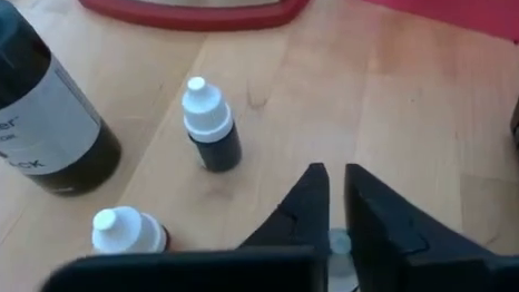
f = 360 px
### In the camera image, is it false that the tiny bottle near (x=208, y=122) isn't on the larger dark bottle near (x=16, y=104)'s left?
no

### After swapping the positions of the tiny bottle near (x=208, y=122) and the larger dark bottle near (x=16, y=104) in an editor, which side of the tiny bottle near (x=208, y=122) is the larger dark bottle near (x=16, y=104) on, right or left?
right

